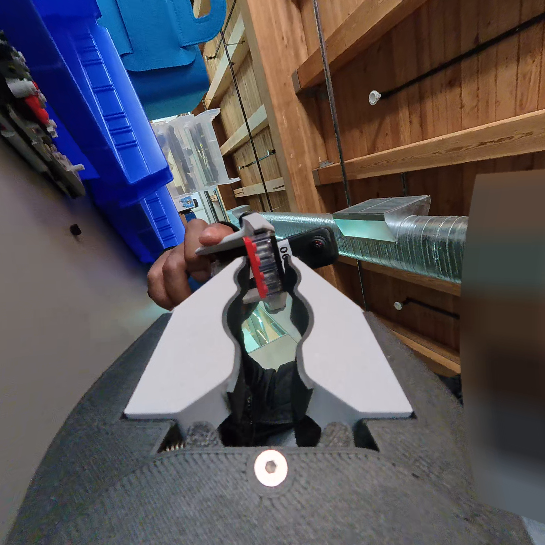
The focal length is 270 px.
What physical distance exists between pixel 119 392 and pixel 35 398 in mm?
66

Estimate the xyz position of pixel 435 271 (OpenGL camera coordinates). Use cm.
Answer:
(118.8, -0.2, -195.1)

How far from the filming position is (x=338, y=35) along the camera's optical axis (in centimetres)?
284.9

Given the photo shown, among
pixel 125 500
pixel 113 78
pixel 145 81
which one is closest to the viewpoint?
pixel 125 500

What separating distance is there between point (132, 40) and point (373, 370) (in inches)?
25.70

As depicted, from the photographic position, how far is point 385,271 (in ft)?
11.110

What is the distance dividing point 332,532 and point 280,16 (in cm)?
480.6

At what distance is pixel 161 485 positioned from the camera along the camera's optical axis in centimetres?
4.6

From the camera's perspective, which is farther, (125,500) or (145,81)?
(145,81)

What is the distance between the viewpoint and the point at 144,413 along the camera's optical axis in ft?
0.202

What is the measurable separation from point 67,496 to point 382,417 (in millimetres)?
67

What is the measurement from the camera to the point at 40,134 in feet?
0.602

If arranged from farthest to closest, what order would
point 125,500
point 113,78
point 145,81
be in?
1. point 145,81
2. point 113,78
3. point 125,500

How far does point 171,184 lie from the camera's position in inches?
65.85

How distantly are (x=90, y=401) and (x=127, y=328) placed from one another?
0.217 m

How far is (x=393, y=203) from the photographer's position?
7.614 feet

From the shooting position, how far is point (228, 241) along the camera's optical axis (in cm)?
20.2

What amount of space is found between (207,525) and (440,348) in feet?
13.478

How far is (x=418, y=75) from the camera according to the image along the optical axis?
2.567 metres

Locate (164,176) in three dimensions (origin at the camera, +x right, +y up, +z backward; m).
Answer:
(-0.140, 0.123, -0.356)

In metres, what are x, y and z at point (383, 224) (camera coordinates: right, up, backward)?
(0.888, 0.364, -2.147)

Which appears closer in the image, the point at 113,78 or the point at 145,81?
the point at 113,78
